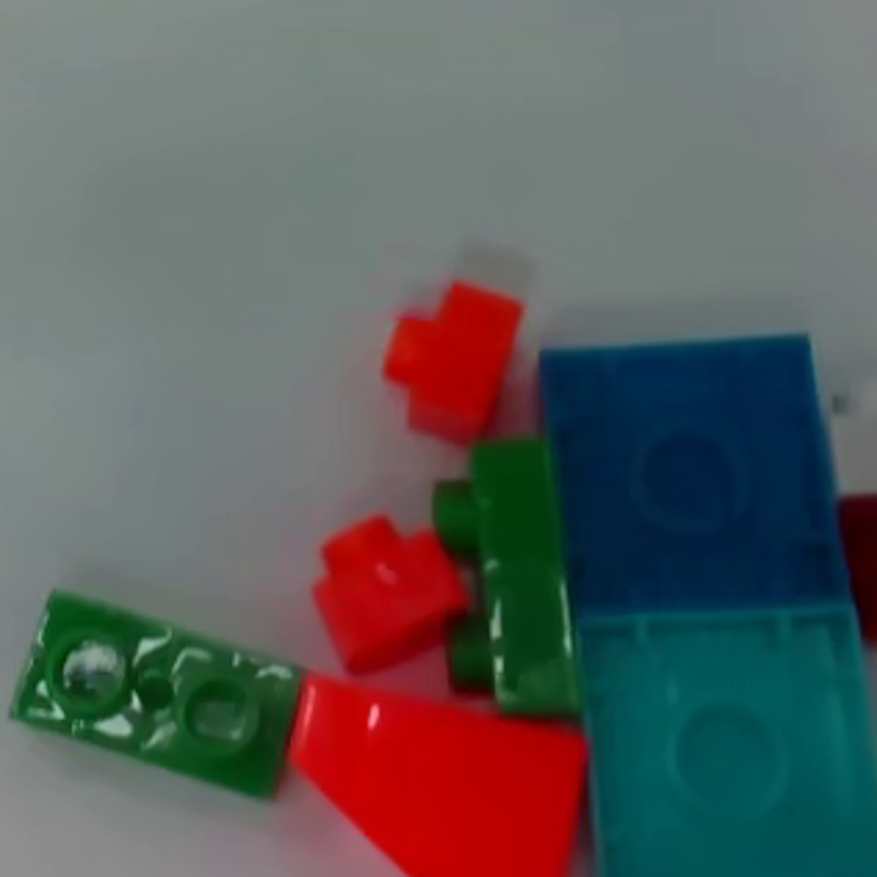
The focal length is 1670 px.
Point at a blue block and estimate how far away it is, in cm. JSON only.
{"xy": [695, 463], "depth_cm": 19.7}
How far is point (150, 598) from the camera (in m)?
0.20
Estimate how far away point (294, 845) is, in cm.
19.5
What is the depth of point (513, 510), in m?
0.19
